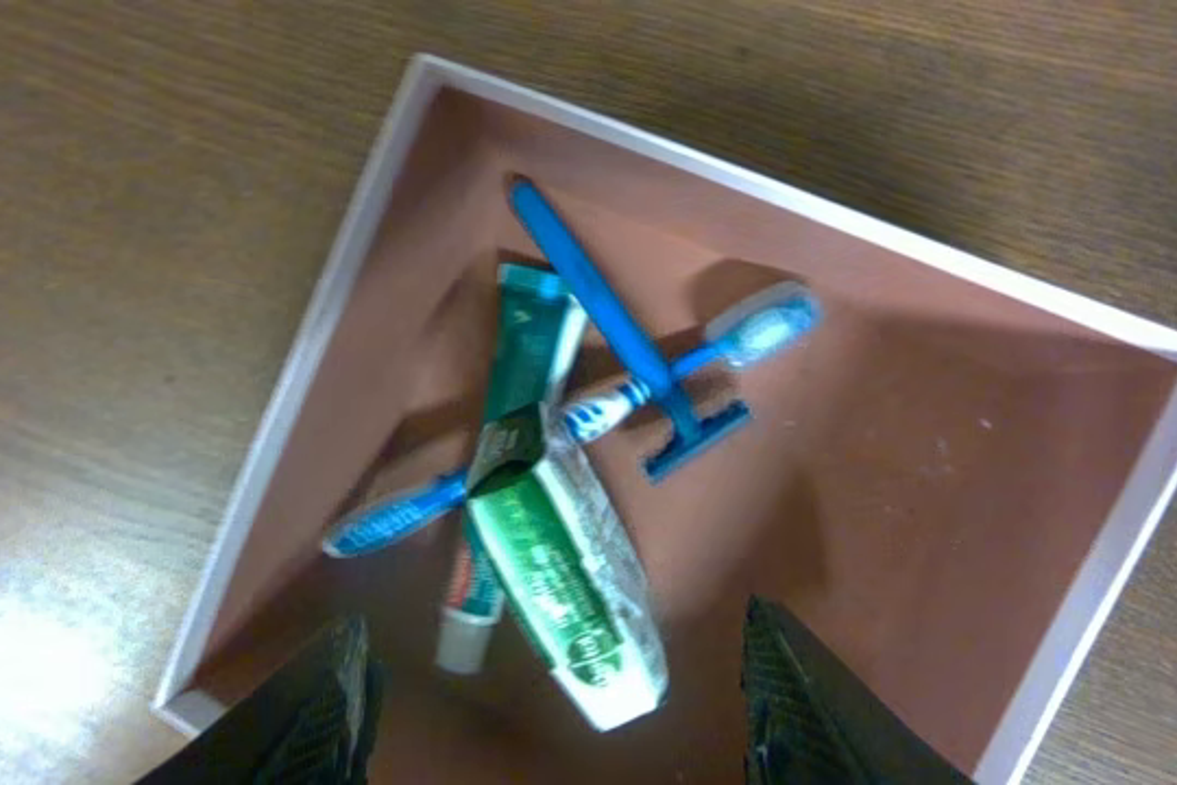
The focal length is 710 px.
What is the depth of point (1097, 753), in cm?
22.5
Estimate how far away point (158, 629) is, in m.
0.301
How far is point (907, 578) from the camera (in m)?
0.237
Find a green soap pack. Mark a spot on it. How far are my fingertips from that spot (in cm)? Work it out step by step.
Where the fingertips would meet: at (523, 650), depth ≈ 9.5 cm
Green soap pack: at (543, 520), depth ≈ 18.8 cm
Forward = object depth − fingertip depth = 18.8 − 9.5 = 9.3 cm
Right of the fingertips ≈ 0.5 cm
Down from the fingertips ≈ 0.0 cm
Straight-line distance = √(forward² + right² + down²) = √(9.3² + 0.5² + 0.0²) = 9.3 cm
